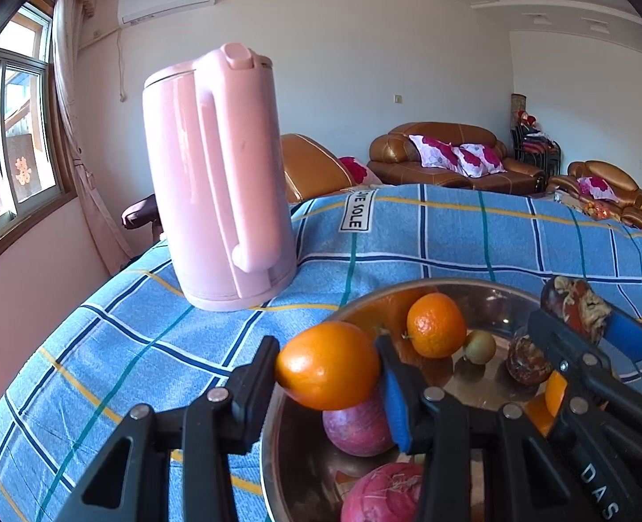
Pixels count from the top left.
From where this photo was taken, how far away is pixel (505, 287)? 17.8 cm or so.
Where along the depth axis is pixel (311, 83), counting from the camera? 200.0 cm, roughly.
From this vantage point, how far off is pixel (195, 391)? It's 16.6 cm away.
How much depth separates pixel (267, 348) from pixel (116, 337)? Roughly 9.3 cm farther from the camera.
Can you tell how far pixel (448, 77) is from the camera? Approximately 241.1 cm.
Need depth of pixel (453, 209) from the camera. I'd estimate 29.0 cm.
How far do you reckon pixel (453, 209) is from pixel (311, 83)? It comes to 227.6 cm.
